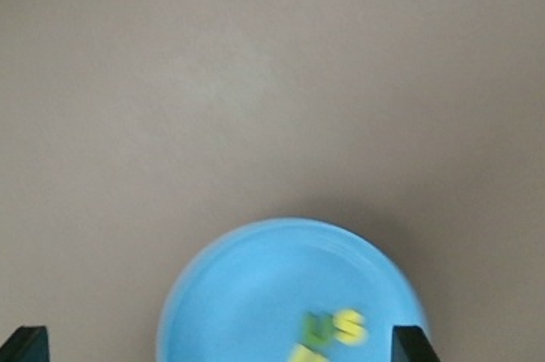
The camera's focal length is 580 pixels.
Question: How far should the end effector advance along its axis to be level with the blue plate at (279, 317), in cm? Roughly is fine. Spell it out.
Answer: Twenty-seven centimetres

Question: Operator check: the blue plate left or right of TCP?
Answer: Right

